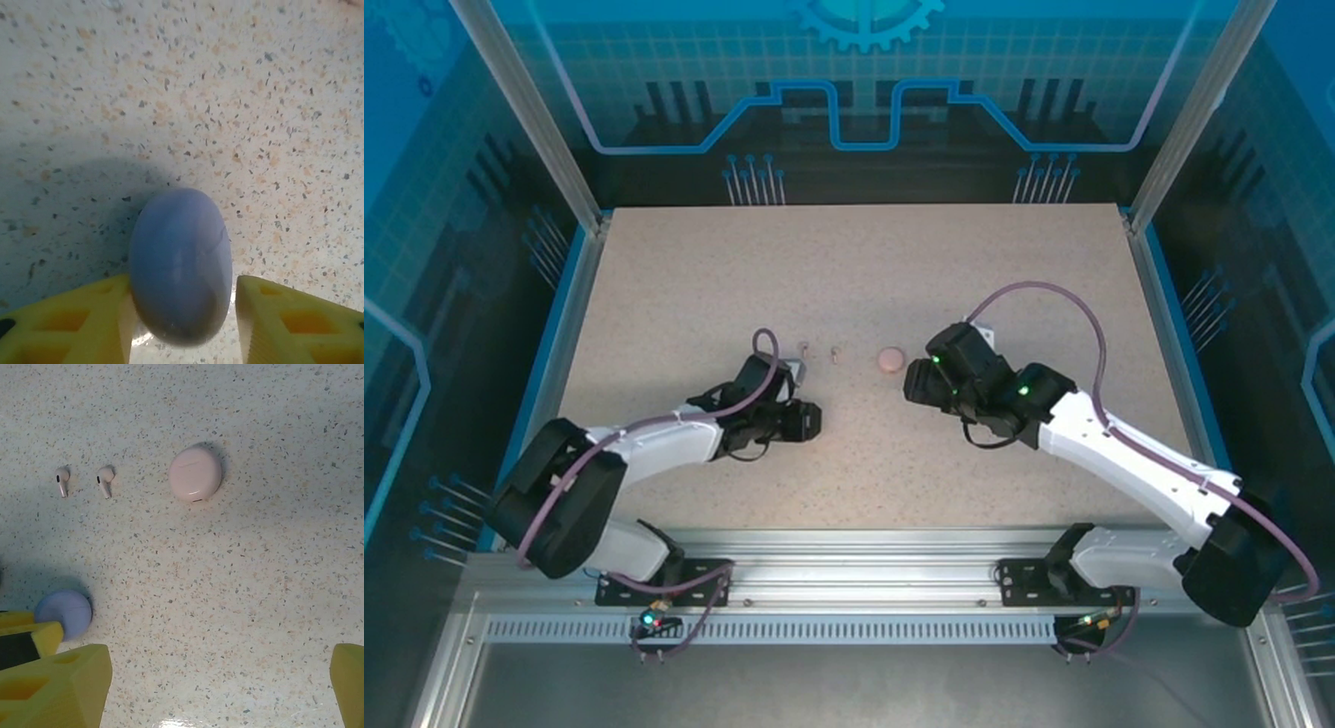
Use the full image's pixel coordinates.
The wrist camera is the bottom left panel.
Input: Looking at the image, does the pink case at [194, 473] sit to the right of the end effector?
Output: nope
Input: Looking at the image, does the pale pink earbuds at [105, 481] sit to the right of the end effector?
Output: nope
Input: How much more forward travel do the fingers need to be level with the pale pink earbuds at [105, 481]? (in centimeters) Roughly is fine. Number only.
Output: 24
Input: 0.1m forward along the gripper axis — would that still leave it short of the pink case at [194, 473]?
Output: yep
